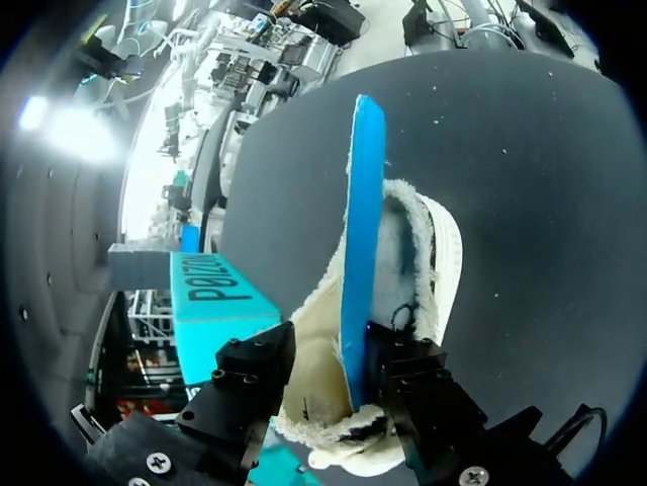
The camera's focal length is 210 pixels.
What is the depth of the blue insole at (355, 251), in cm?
8.5
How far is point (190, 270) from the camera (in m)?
0.368
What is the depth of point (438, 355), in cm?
7.3
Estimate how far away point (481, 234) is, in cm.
12.1
